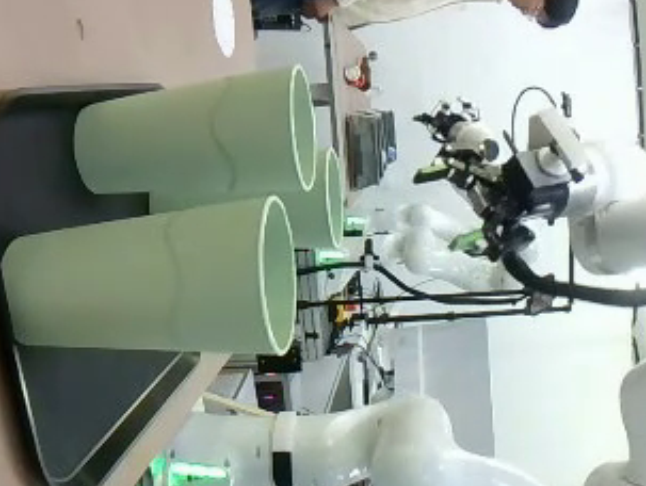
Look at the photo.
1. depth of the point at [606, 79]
That's 383.8 centimeters.
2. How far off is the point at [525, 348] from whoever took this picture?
Somewhere near 381.4 centimeters.
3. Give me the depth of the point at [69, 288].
39.7 centimeters.
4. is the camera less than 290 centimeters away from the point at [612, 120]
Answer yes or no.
No
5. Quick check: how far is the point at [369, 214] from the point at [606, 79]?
roughly 161.4 centimeters
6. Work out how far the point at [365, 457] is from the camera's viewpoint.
Close to 98.0 centimeters.
